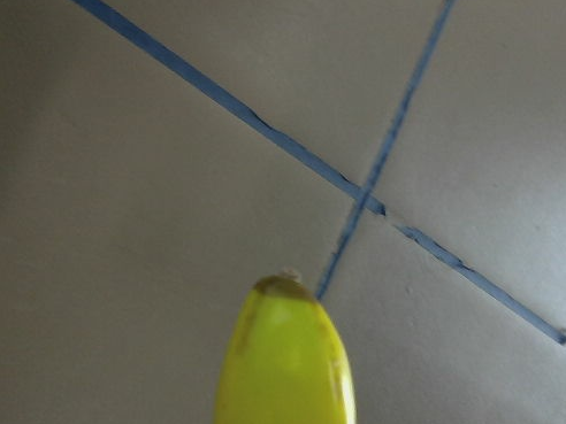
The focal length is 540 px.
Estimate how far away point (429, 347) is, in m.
0.452
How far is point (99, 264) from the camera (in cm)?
32.0
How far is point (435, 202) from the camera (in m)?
0.440
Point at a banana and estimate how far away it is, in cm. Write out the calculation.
Position in the image: (285, 408)
Opposite edges: (221, 375), (350, 375)
Size in the image = 350 - 221 = 129 px
Real size: about 3.6 cm
Depth = focal length * real size / size in the image = 540 * 3.6 / 129 = 15.1 cm
